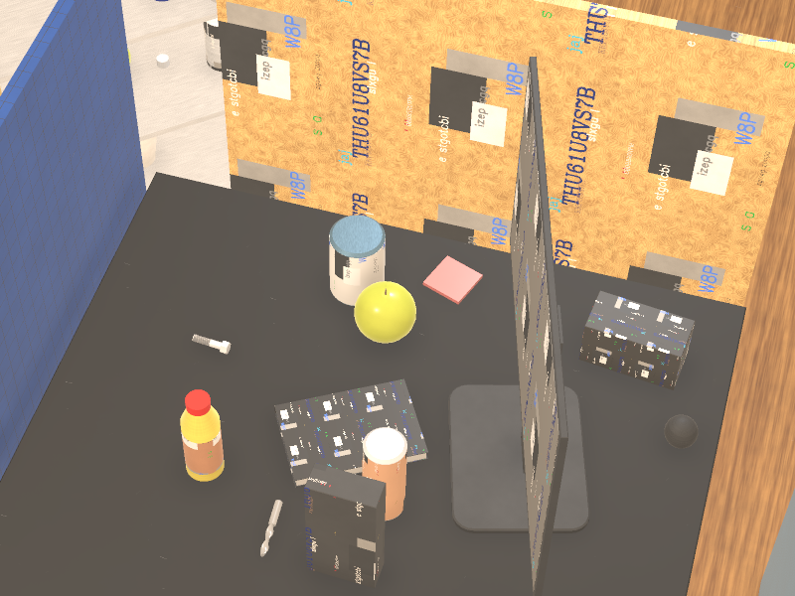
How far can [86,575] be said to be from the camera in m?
2.140

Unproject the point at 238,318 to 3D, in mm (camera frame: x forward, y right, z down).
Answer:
(2388, -214, 27)

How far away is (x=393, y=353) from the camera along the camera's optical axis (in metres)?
2.358

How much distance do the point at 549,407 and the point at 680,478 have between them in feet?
1.513

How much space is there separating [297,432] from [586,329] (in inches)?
15.58

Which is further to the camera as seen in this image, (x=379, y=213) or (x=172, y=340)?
(x=379, y=213)

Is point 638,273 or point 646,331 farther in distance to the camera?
point 638,273

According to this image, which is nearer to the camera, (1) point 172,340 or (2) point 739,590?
(1) point 172,340

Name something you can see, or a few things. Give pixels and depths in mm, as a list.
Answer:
- monitor (497, 406): 2295 mm
- box (345, 524): 2044 mm

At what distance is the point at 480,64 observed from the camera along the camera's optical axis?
2.628 meters

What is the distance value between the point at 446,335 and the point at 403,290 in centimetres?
9.2

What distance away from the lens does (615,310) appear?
231.7 cm

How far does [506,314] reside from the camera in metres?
2.402

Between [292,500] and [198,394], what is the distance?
190 millimetres

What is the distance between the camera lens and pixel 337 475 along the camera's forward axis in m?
2.020

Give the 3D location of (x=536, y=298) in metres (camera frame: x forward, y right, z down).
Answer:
(1.983, 0.154, 0.001)

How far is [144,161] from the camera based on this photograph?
345.7 centimetres

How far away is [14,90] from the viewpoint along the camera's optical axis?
2066 millimetres
